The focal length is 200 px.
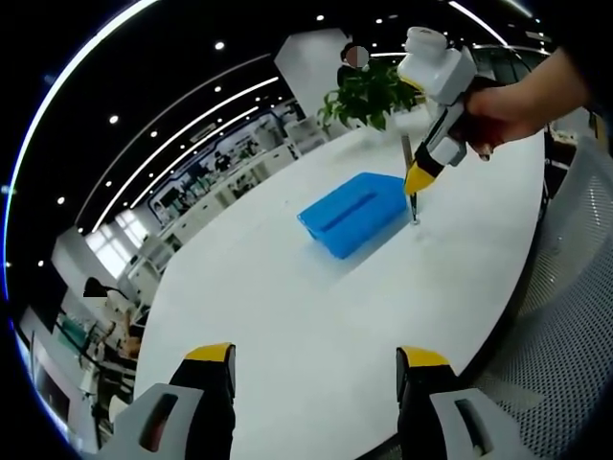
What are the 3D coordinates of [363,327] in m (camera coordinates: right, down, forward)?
(0.051, 0.087, 0.208)

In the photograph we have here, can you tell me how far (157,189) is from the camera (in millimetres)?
3972

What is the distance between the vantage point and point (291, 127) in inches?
94.80

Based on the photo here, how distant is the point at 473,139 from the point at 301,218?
0.969ft

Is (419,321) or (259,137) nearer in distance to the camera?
(419,321)

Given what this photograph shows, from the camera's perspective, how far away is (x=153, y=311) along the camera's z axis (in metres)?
0.537

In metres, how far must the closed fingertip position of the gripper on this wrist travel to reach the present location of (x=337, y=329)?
0.114

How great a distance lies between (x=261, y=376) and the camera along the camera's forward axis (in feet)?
0.694

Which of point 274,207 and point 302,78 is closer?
point 274,207

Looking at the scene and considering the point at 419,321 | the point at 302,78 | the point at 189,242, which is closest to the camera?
the point at 419,321

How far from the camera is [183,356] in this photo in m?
0.295

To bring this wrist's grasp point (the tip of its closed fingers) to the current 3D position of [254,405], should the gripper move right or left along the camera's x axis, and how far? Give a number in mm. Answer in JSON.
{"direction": "left", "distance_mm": 79}

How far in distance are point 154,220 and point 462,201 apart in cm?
615.0

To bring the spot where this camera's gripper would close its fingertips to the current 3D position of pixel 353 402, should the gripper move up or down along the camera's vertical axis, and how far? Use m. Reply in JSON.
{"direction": "down", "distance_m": 0.086}

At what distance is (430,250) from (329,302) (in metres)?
0.151

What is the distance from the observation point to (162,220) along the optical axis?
168.84 inches

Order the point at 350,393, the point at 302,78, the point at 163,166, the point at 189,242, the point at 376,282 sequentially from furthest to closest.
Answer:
the point at 163,166 → the point at 302,78 → the point at 189,242 → the point at 376,282 → the point at 350,393

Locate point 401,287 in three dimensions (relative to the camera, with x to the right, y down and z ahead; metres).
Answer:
(0.099, 0.046, 0.222)

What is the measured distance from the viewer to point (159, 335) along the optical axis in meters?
0.397

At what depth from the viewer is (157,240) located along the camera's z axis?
2.150 meters

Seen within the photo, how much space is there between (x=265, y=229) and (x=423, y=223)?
1.288 feet

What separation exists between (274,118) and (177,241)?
3849 millimetres

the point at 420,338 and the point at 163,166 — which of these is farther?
the point at 163,166

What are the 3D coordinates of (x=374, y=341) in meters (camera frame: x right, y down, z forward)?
(0.059, 0.097, 0.190)

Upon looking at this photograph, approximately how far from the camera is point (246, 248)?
50.1 centimetres

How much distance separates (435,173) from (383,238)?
0.136 metres

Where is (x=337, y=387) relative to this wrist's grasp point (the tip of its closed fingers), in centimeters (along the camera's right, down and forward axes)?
(1.6, 8.0, 5.2)
